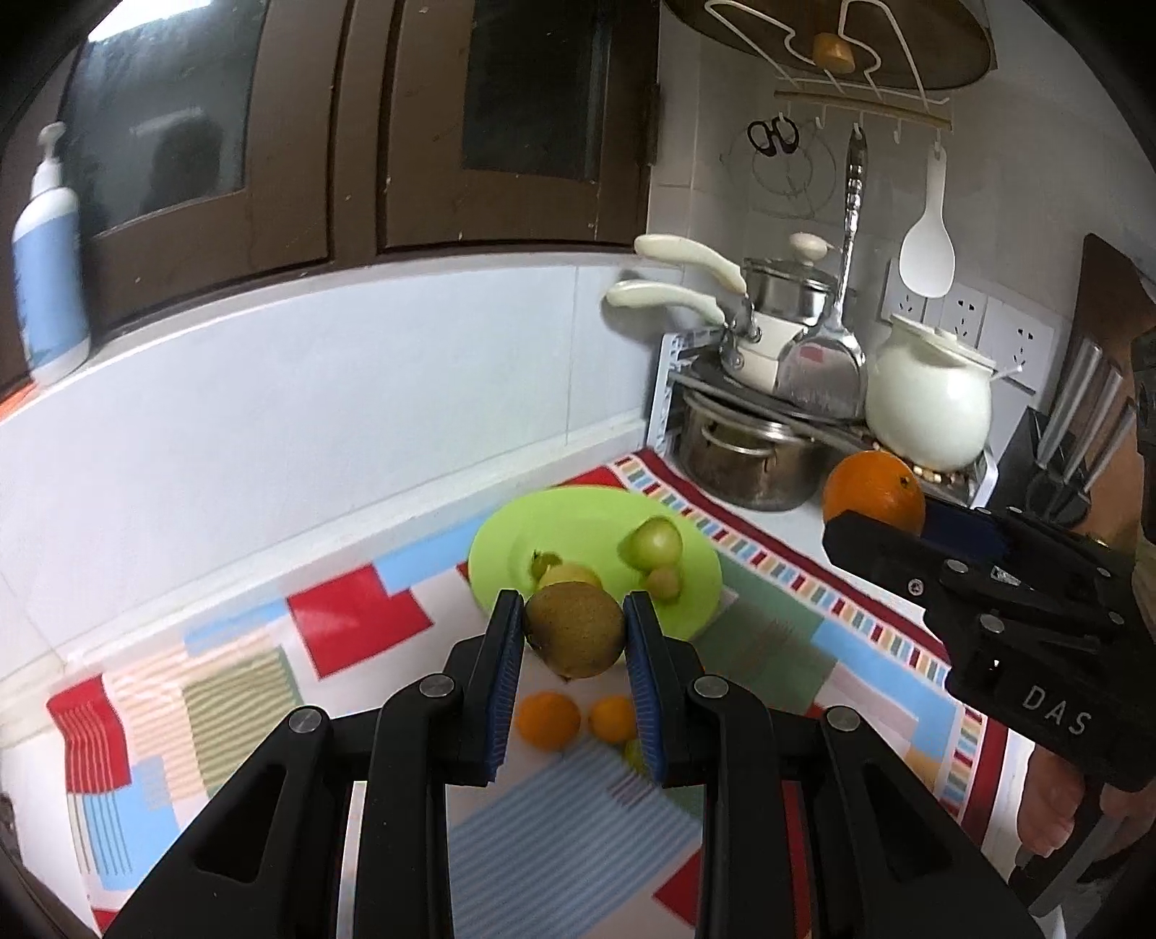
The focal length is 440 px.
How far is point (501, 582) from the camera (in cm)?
36.0
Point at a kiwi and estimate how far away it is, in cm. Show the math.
Pixel: (576, 624)
Edges: (574, 580), (577, 678)
Size in pixels = √((577 − 574)² + (678 − 580)²) = 98 px
Real size ≈ 2.6 cm
Depth = focal length × real size / size in pixels = 440 × 2.6 / 98 = 11.7 cm
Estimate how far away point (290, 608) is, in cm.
30.2
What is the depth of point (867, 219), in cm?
41.3
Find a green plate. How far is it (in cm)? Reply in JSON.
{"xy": [579, 523], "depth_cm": 44.2}
